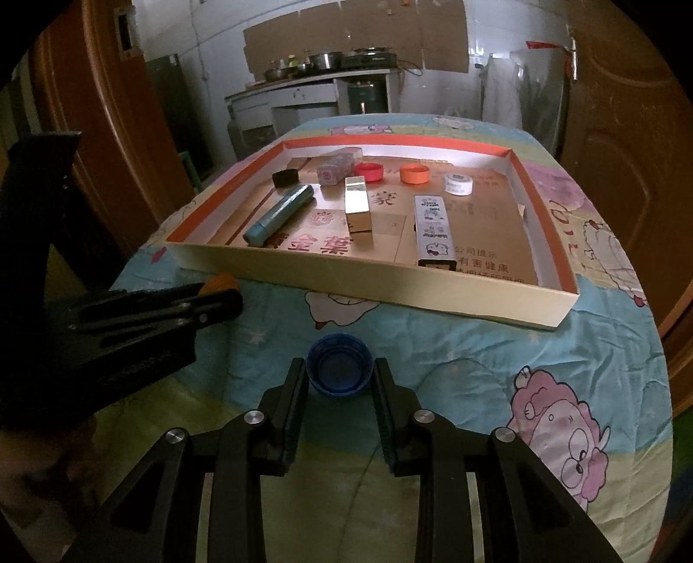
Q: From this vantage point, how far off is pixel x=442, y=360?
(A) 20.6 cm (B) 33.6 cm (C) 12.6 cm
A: C
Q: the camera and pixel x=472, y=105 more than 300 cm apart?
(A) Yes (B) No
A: B
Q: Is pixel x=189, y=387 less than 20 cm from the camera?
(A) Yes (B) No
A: A
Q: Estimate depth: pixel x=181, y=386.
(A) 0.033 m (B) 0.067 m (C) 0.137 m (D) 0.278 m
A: C
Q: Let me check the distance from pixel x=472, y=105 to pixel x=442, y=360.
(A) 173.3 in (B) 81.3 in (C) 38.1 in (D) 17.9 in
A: B
